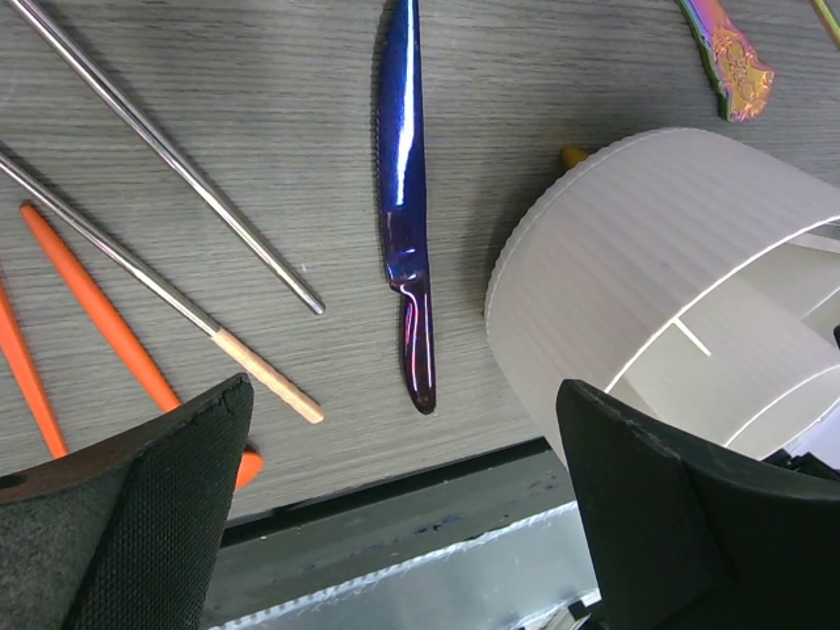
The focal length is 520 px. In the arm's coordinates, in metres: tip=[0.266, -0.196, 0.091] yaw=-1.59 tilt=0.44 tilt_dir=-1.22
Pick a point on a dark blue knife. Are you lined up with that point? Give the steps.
Dark blue knife: pixel (400, 156)
Spot straight below the gripper: (331, 243)
Gap right in the picture ≈ 0.028 m
Gap up in the picture ≈ 0.034 m
Picture right, in the arm's axes = (cos(yaw), sin(yaw)) = (cos(-1.59), sin(-1.59)) = (-0.019, -1.000)
Picture up, in the arm's axes = (-sin(yaw), cos(yaw)) = (1.000, -0.019)
Move = gap right * picture right + gap up * picture up = 0.028 * (-0.019, -1.000) + 0.034 * (1.000, -0.019) = (0.033, -0.029) m
Target = tip + move = (0.266, -0.196) + (0.033, -0.029) = (0.299, -0.225) m
Length of the move = sqrt(0.033^2 + (-0.029)^2) = 0.044 m
Lined up (within 0.02 m)? 0.044 >= 0.02, so no
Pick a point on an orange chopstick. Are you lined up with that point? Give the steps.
Orange chopstick: pixel (13, 341)
Spot straight below the gripper: (331, 243)
Gap right in the picture ≈ -0.113 m
Gap up in the picture ≈ -0.009 m
Picture right, in the arm's axes = (cos(yaw), sin(yaw)) = (cos(-1.59), sin(-1.59)) = (-0.019, -1.000)
Picture up, in the arm's axes = (-sin(yaw), cos(yaw)) = (1.000, -0.019)
Move = gap right * picture right + gap up * picture up = -0.113 * (-0.019, -1.000) + (-0.009) * (1.000, -0.019) = (-0.007, 0.113) m
Target = tip + move = (0.266, -0.196) + (-0.007, 0.113) = (0.259, -0.083) m
Length of the move = sqrt((-0.007)^2 + 0.113^2) = 0.113 m
Lined up (within 0.02 m)? 0.113 >= 0.02, so no
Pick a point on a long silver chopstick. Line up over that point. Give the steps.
Long silver chopstick: pixel (118, 101)
Spot straight below the gripper: (331, 243)
Gap right in the picture ≈ -0.055 m
Gap up in the picture ≈ 0.063 m
Picture right, in the arm's axes = (cos(yaw), sin(yaw)) = (cos(-1.59), sin(-1.59)) = (-0.019, -1.000)
Picture up, in the arm's axes = (-sin(yaw), cos(yaw)) = (1.000, -0.019)
Move = gap right * picture right + gap up * picture up = -0.055 * (-0.019, -1.000) + 0.063 * (1.000, -0.019) = (0.064, 0.054) m
Target = tip + move = (0.266, -0.196) + (0.064, 0.054) = (0.330, -0.142) m
Length of the move = sqrt(0.064^2 + 0.054^2) = 0.084 m
Already lined up (within 0.02 m)? 0.084 >= 0.02, so no
